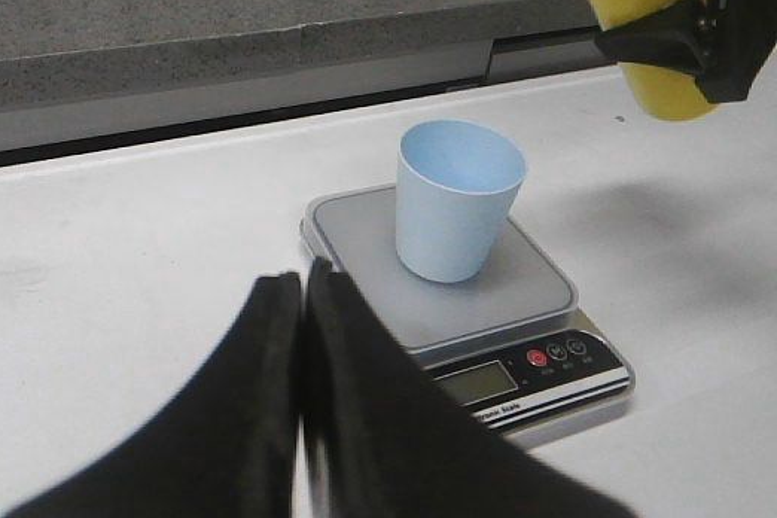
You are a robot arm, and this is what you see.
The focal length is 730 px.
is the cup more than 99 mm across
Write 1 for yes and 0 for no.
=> 0
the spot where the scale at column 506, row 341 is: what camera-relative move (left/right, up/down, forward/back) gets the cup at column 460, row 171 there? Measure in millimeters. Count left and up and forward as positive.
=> [-24, -102, -18]
